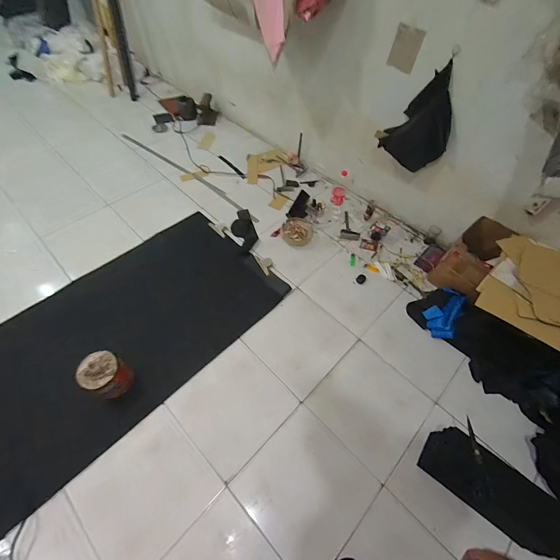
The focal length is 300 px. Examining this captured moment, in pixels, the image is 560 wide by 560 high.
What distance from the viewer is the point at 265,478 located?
1.06 metres

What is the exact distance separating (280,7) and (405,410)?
1.73m

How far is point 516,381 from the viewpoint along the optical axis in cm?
119.8

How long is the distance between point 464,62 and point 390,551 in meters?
1.74

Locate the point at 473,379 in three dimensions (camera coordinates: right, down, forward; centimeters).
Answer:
(84.0, 43.3, 128.8)

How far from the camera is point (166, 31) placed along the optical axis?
2.00 metres

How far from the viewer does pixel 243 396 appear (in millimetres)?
1173

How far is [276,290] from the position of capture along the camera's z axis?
1.49m

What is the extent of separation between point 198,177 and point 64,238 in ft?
2.68

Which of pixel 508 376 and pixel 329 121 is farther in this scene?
pixel 329 121

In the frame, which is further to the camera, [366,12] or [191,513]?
[366,12]

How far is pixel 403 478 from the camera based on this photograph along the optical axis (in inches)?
43.41

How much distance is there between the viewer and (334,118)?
1646 millimetres

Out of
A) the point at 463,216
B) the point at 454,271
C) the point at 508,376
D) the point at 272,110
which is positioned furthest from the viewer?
the point at 272,110

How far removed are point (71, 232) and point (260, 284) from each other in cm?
108.6

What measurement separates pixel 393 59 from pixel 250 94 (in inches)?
37.06

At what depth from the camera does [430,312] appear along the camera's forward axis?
1.37m

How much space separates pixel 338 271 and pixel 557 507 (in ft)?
3.71

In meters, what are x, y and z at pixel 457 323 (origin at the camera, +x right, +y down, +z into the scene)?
(0.777, 0.192, 1.303)

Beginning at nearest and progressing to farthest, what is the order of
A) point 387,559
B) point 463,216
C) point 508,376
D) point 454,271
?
1. point 387,559
2. point 508,376
3. point 454,271
4. point 463,216

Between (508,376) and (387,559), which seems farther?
(508,376)

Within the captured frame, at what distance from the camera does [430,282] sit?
151.5 cm

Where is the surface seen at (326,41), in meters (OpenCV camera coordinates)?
(0.221, -1.129, 1.403)
